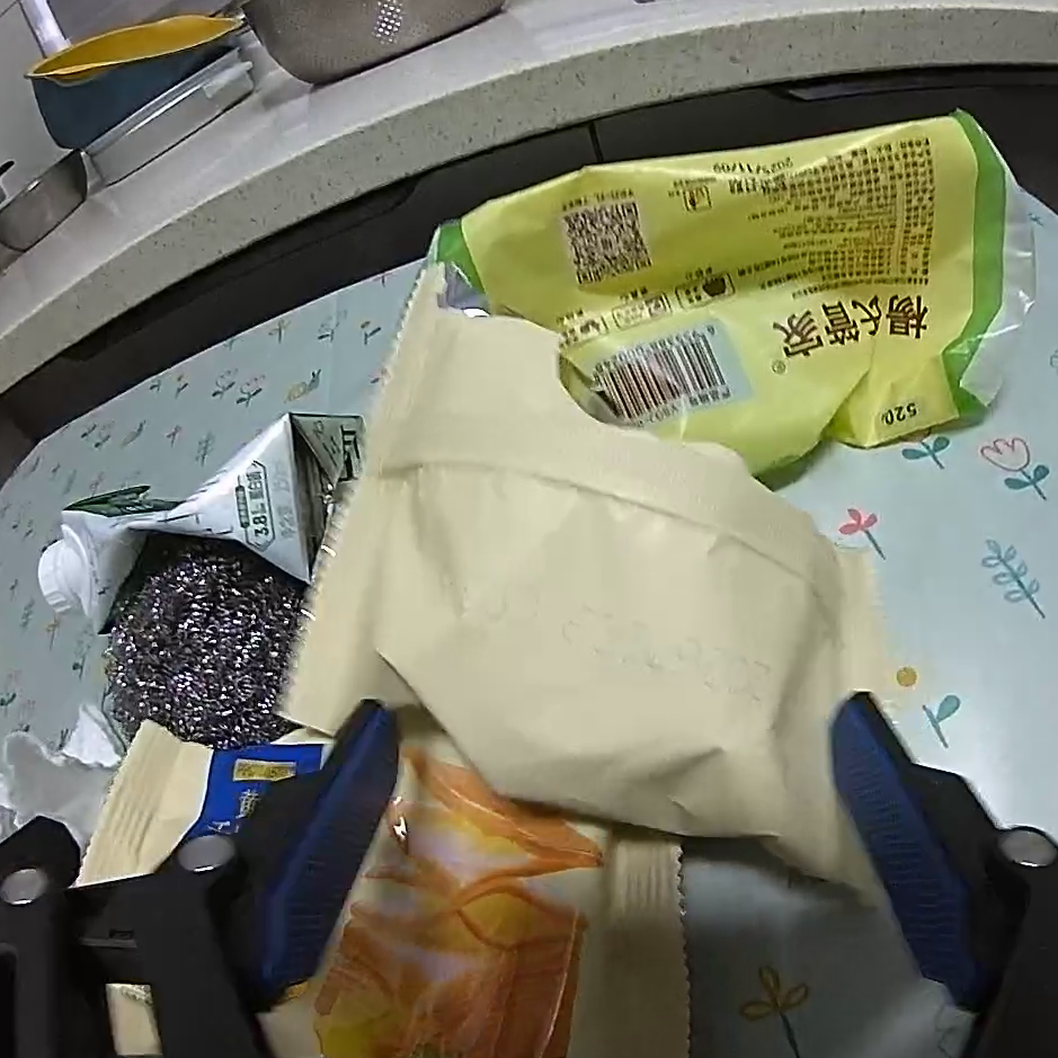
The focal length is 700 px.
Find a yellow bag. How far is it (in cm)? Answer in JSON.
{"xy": [766, 300], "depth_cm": 17.5}
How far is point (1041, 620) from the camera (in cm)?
14.5
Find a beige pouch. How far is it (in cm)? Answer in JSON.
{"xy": [628, 630], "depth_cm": 10.5}
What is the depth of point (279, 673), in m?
0.161
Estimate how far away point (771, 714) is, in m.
0.102
